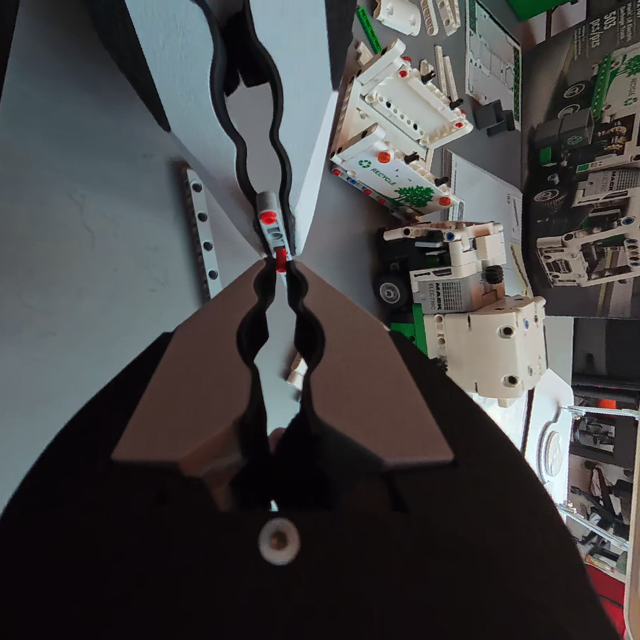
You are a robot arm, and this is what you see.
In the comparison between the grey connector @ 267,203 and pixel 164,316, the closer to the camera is the grey connector @ 267,203.
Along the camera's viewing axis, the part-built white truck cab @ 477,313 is 24 centimeters out.
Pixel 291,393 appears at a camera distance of 24 centimeters.
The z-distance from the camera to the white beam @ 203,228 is 18 centimeters.
